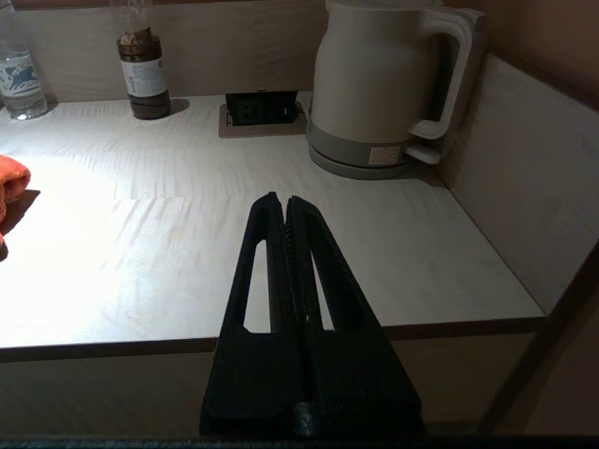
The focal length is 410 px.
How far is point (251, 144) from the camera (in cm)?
57.9
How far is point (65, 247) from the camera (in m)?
0.410
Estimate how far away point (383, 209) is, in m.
0.449
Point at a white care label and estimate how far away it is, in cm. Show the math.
Pixel: (144, 74)
Opposite edges: (125, 80), (164, 73)
Size in pixels = √((164 - 125)² + (80 - 73)²) = 40 px
Physical size ≈ 5.9 cm
Distance = focal length × physical size / size in pixels = 410 × 5.9 / 40 = 60.5 cm
